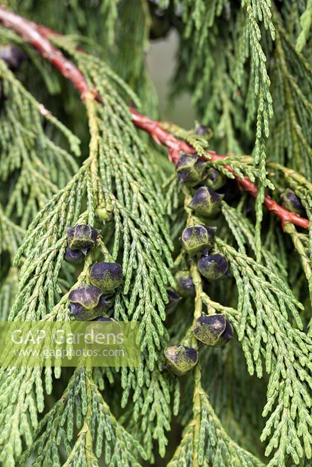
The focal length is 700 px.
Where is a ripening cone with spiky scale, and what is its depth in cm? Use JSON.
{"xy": [86, 302], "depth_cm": 19.6}
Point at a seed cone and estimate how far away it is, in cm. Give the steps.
Position in the image: (212, 330)
Opposite edges: (194, 326), (232, 334)
Apparent span = sqrt((232 - 194)**2 + (334 - 326)**2) = 39 px
Actual span ~ 1.1 cm
Distance = focal length * actual span / apparent span = 700 * 1.1 / 39 = 19.7 cm
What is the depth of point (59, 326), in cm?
20.2
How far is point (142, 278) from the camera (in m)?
0.209
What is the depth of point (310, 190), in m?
0.220
